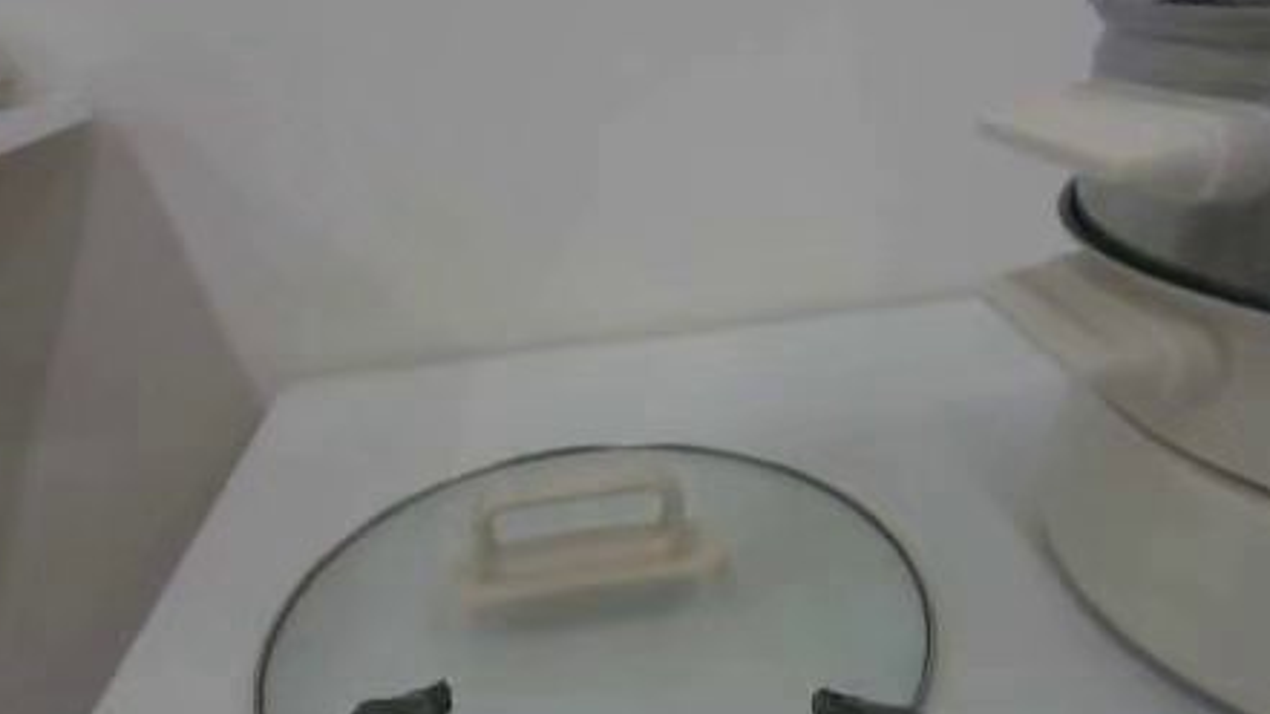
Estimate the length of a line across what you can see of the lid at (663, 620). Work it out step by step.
Physical size ≈ 27.9 cm
Endpoints: (280, 620), (931, 620)
Size in the image = 931 - 280 = 651 px
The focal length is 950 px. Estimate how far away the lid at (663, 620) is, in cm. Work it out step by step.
Distance = focal length * physical size / size in the image = 950 * 27.9 / 651 = 40.7 cm
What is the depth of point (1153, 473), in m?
0.318
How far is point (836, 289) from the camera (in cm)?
65.9
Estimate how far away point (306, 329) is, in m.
0.657
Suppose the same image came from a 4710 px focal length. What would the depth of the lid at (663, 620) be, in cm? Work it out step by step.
Distance = focal length * physical size / size in the image = 4710 * 27.9 / 651 = 201.9 cm
